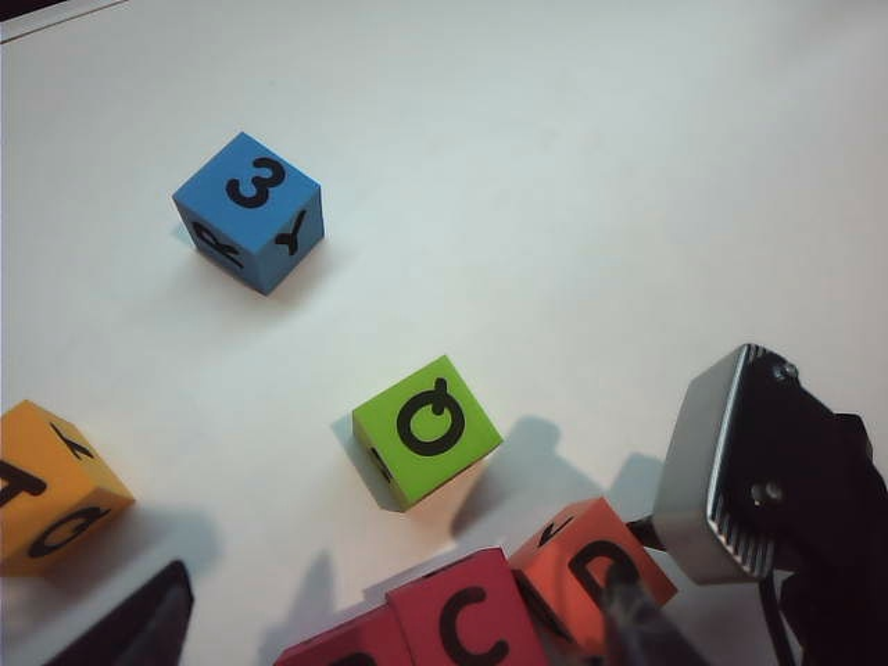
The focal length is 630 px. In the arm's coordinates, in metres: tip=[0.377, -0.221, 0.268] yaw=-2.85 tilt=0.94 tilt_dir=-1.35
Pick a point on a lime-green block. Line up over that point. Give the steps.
Lime-green block: at (423, 429)
Spot straight below the gripper: (387, 609)
Offset right in the image ≈ 0.011 m
Offset up in the image ≈ 0.074 m
Image right, in the arm's axes = (cos(yaw), sin(yaw)) = (cos(-2.85), sin(-2.85)) = (-0.958, -0.287)
Image up, in the arm's axes = (-sin(yaw), cos(yaw)) = (0.287, -0.958)
Move = offset right × image right + offset up × image up = 0.011 × (-0.958, -0.287) + 0.074 × (0.287, -0.958) = (0.011, -0.074) m
Target = tip + move = (0.377, -0.221) + (0.011, -0.074) = (0.388, -0.295) m
Distance to move = √(0.011² + (-0.074)²) = 0.075 m
Lined up before moving (within 0.02 m)? 0.075 ≥ 0.02, so no
